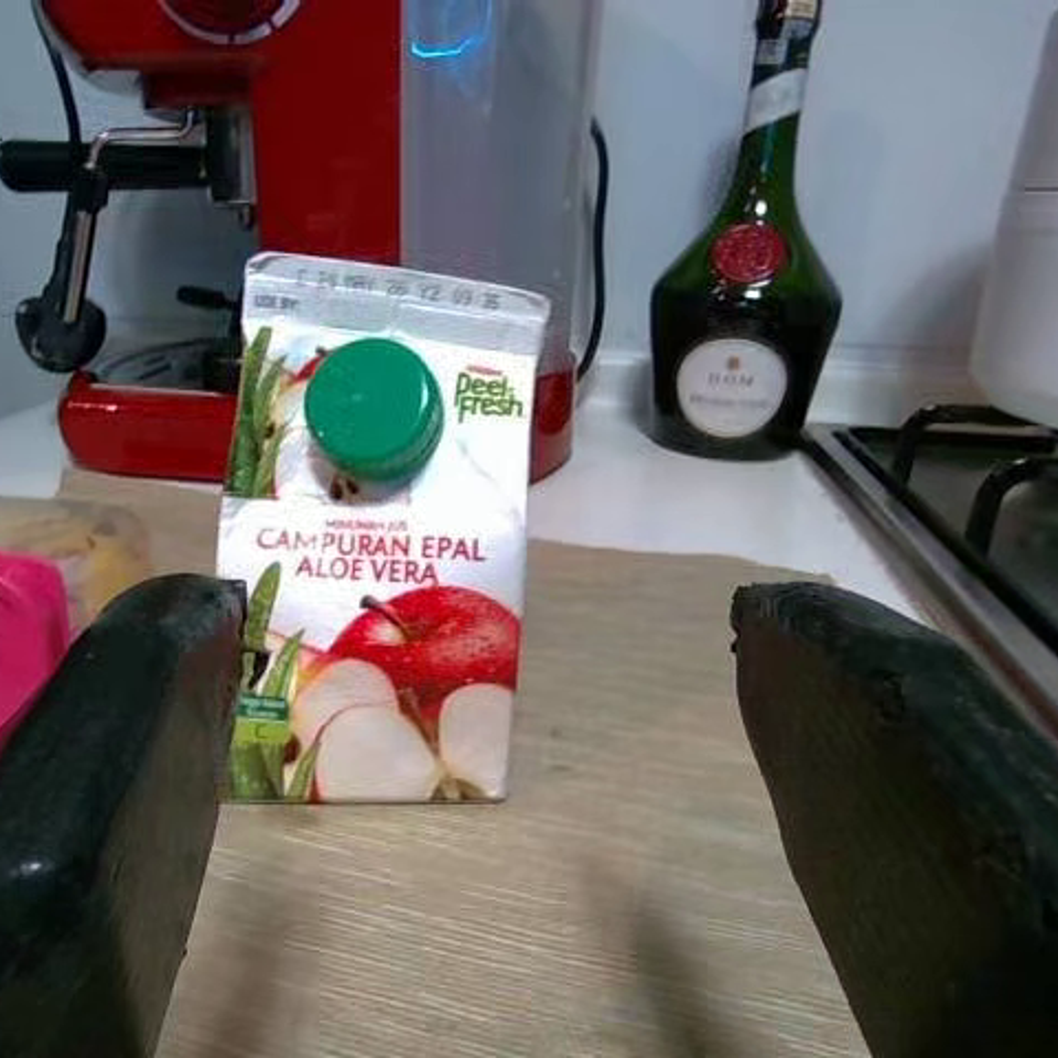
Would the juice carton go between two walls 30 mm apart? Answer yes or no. no
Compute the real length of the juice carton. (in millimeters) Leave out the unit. 117
